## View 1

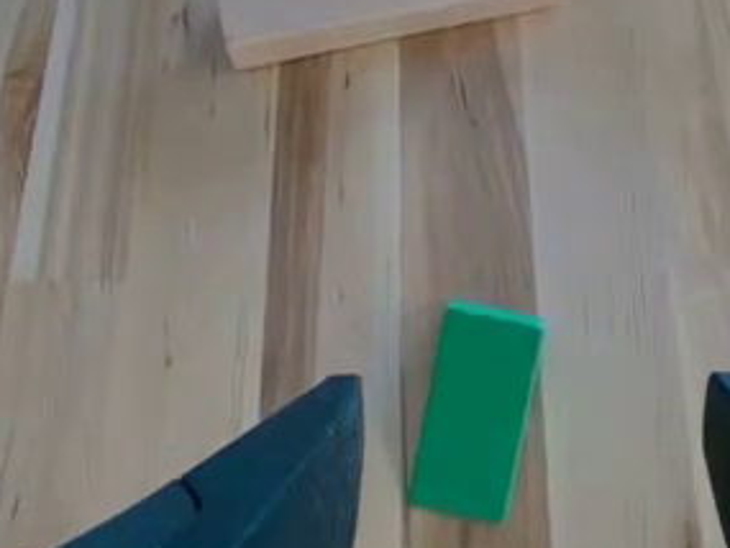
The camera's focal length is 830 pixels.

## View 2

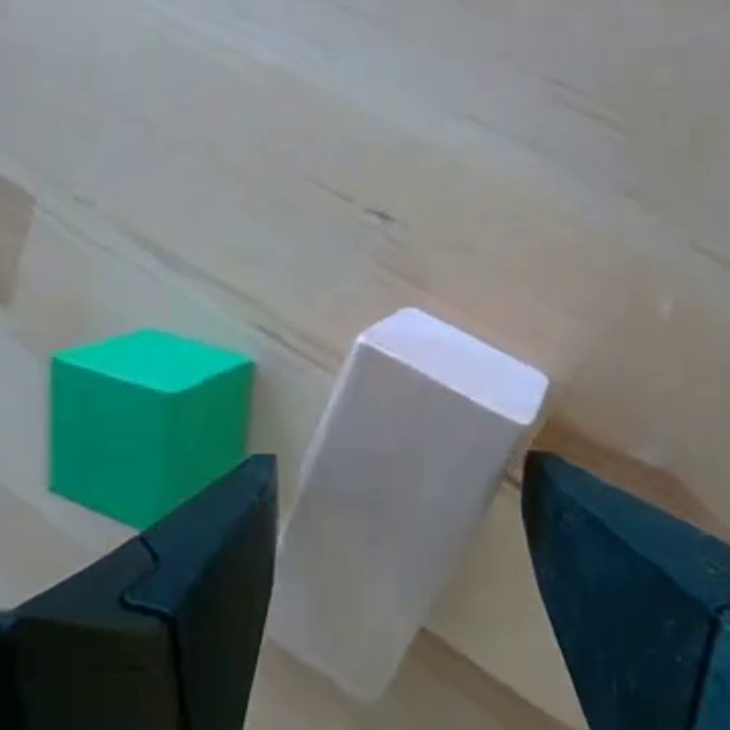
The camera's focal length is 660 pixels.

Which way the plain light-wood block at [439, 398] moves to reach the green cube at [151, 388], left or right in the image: left.
